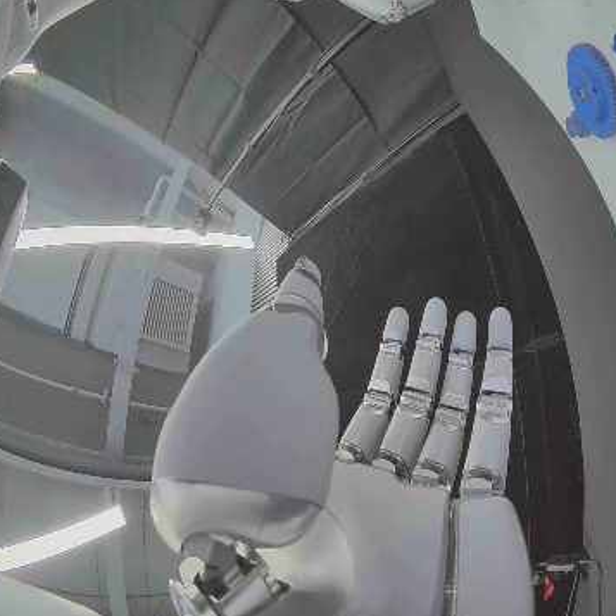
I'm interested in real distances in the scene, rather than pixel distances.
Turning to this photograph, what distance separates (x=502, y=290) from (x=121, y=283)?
238.8 centimetres

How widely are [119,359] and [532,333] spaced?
230.4 centimetres

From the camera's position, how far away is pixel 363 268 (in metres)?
0.974

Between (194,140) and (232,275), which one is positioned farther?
(232,275)

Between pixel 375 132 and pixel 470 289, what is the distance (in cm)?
73.1

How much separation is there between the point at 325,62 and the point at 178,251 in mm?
2075

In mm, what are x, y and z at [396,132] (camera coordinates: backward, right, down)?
(-934, 395, -659)

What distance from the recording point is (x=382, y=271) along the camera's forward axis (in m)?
0.904

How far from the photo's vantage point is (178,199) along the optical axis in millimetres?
2210

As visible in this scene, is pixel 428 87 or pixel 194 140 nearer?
pixel 428 87

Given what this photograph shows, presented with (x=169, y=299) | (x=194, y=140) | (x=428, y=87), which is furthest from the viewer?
(x=169, y=299)

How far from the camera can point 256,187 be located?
52.34 inches

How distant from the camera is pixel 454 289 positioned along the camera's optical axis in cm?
69.7

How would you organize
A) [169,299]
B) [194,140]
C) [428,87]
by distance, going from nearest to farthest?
[428,87]
[194,140]
[169,299]

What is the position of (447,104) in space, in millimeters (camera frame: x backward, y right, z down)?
(-763, 583, -713)

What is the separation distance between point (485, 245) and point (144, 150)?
9.485 ft

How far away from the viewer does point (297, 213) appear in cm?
142.7

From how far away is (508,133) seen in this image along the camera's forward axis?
0.975ft

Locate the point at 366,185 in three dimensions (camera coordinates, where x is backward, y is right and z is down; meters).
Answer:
(-1.069, 0.279, -0.481)

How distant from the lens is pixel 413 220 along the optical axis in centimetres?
84.7

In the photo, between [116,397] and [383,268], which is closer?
[383,268]

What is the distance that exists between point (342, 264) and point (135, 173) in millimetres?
2284

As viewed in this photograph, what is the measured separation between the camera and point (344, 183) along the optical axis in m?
1.227
